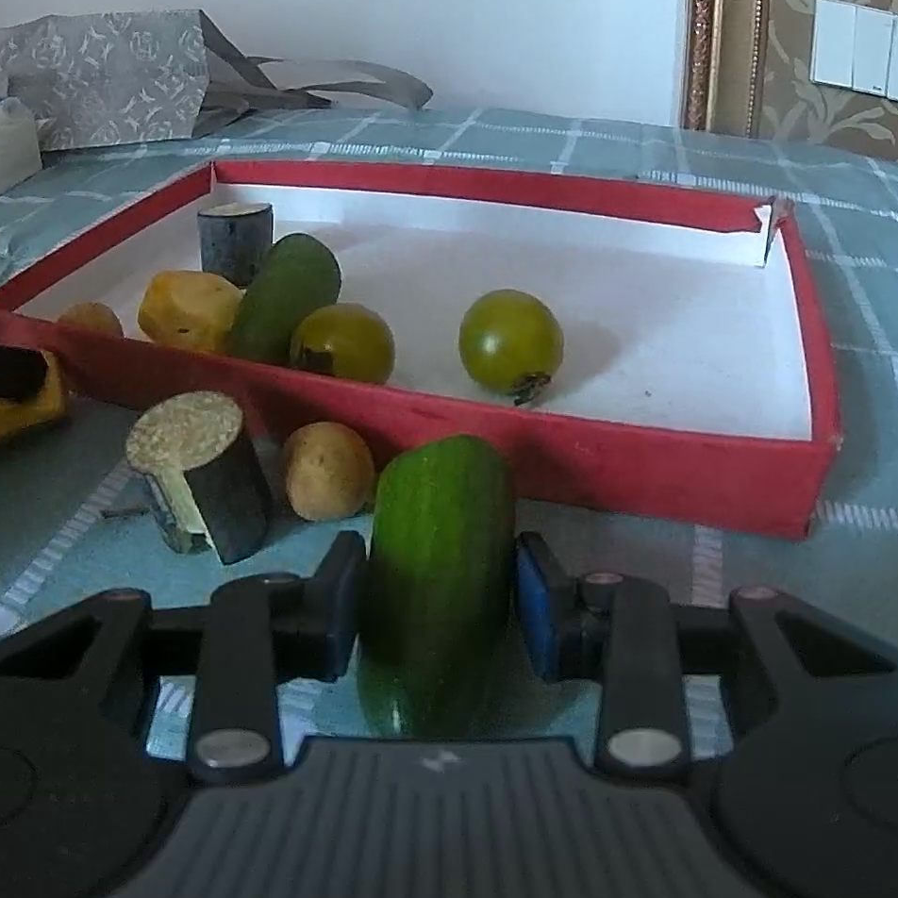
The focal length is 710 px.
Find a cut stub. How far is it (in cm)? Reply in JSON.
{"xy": [201, 472], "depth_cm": 16.4}
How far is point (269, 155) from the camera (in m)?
0.512
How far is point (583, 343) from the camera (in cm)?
26.5
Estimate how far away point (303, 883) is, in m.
0.040
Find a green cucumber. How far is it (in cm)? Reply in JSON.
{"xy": [437, 580], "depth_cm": 12.1}
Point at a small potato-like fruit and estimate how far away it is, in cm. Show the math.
Pixel: (328, 472)
Edges: (330, 422), (330, 521)
Size in the image = 521 - 422 = 99 px
Physical size ≈ 2.7 cm
Depth = focal length · physical size / size in the image = 710 · 2.7 / 99 = 19.4 cm
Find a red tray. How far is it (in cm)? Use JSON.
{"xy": [583, 453], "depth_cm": 17.8}
